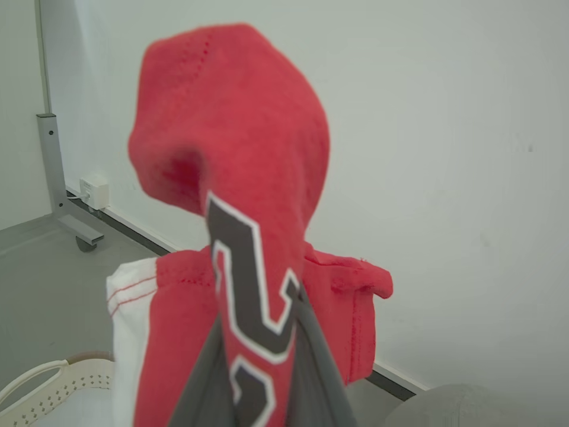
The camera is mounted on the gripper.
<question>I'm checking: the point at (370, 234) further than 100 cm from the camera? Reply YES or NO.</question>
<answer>NO</answer>
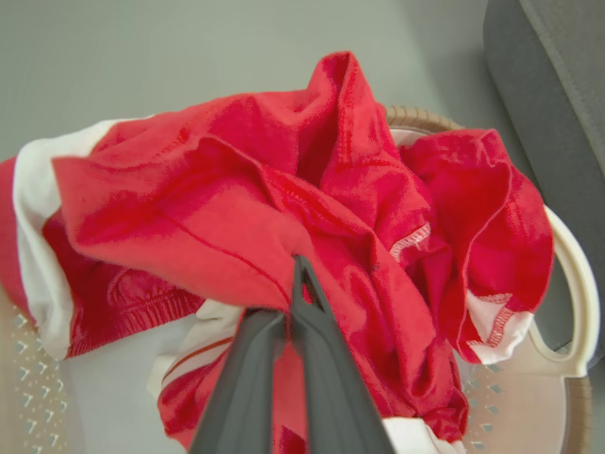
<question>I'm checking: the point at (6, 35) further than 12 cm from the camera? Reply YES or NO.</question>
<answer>YES</answer>
